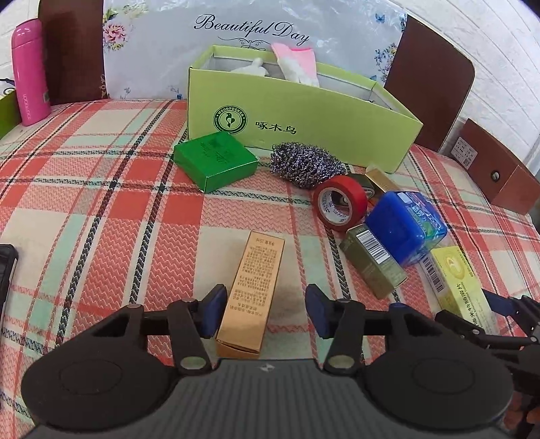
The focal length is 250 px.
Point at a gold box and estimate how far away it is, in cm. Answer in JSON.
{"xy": [251, 293], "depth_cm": 13.5}
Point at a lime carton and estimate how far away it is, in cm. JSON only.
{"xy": [303, 114], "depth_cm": 24.7}
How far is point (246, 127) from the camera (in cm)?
25.8
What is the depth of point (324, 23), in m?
0.28
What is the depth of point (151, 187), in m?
0.21
